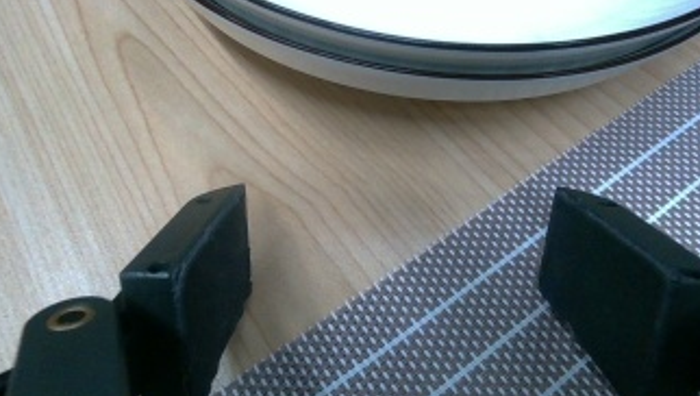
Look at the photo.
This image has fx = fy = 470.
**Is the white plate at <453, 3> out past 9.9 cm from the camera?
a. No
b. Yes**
b. Yes

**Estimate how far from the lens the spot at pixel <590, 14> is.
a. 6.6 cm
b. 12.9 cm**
b. 12.9 cm

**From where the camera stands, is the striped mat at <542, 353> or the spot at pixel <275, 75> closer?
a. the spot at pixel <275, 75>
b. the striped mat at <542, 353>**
b. the striped mat at <542, 353>

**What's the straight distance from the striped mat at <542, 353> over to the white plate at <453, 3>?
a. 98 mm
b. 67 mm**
a. 98 mm

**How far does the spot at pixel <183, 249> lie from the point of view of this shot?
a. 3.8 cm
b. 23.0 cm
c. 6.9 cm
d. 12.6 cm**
c. 6.9 cm

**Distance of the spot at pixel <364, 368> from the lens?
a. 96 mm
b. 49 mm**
a. 96 mm

